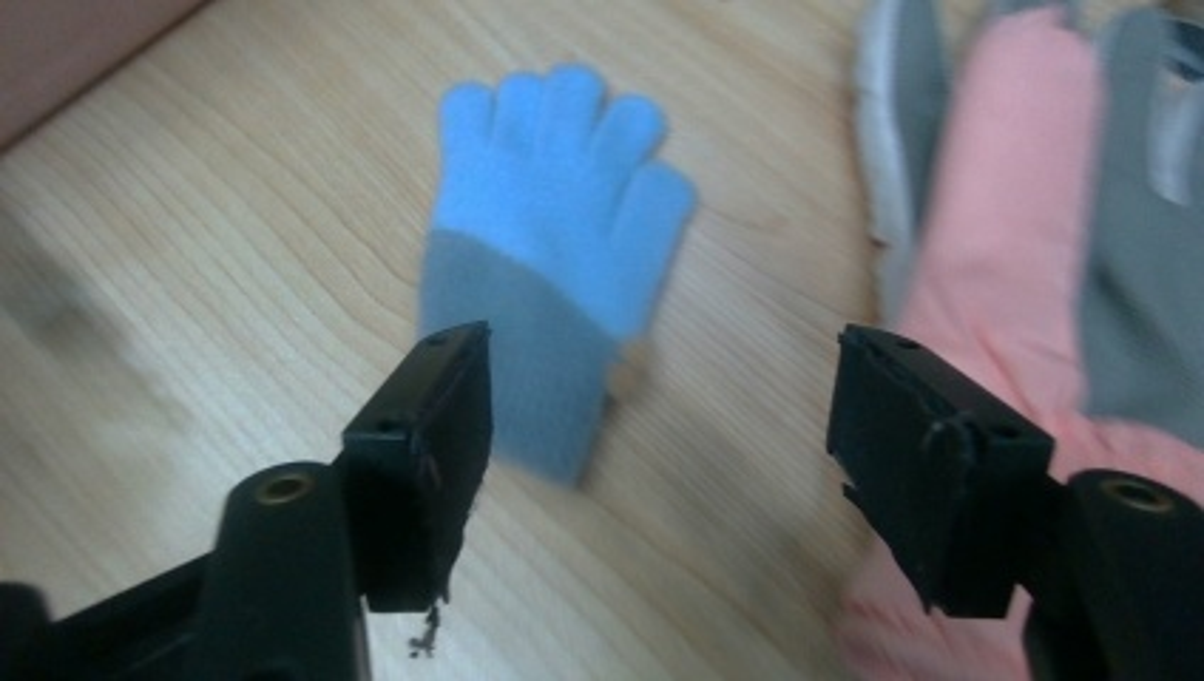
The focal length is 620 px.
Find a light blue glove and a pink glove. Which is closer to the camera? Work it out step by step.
Light blue glove: at (563, 205), depth ≈ 18.9 cm
Pink glove: at (989, 310), depth ≈ 14.7 cm
Comparison: 14.7 < 18.9
Closer to the camera: pink glove
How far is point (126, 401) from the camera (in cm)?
18.5
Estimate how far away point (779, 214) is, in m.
0.20
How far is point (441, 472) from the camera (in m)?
0.08
